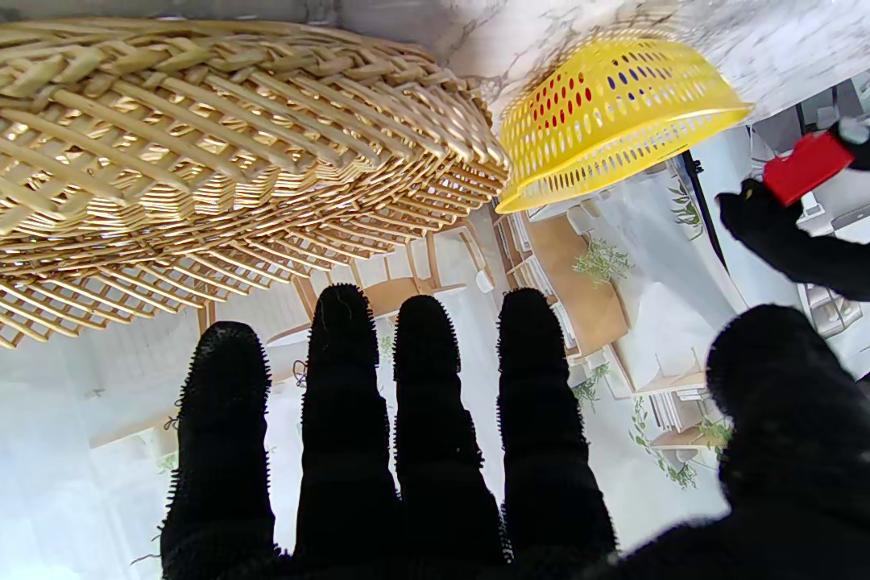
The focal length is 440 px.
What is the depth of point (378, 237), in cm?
34.7
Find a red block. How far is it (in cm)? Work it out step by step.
Pixel: (805, 167)
Opposite edges: (793, 147), (819, 185)
Size in the image = √((819 - 793)² + (185 - 147)²) = 46 px
Actual size ≈ 2.4 cm
Depth = focal length × actual size / size in the image = 440 × 2.4 / 46 = 23.0 cm
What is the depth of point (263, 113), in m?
0.139
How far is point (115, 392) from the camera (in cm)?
54.3
